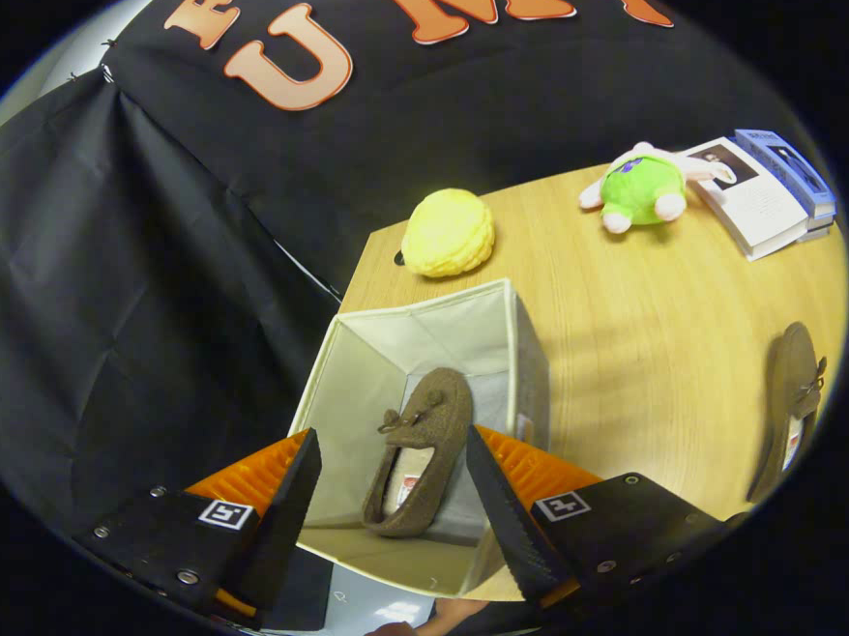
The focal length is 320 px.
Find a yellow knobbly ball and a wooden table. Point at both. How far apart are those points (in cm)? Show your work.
Yellow knobbly ball: at (449, 231), depth ≈ 44.7 cm
Wooden table: at (652, 328), depth ≈ 26.8 cm
Difference in the image plane ≈ 26.0 cm
Depth difference = 44.7 - 26.8 = 17.9 cm
Distance = √(difference in the image plane² + depth difference²) = √(26.0² + 17.9²) = 31.6 cm
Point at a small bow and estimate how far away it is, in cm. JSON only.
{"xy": [434, 399], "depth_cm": 32.8}
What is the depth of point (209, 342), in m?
0.74
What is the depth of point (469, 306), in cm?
25.2
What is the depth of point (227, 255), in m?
0.82
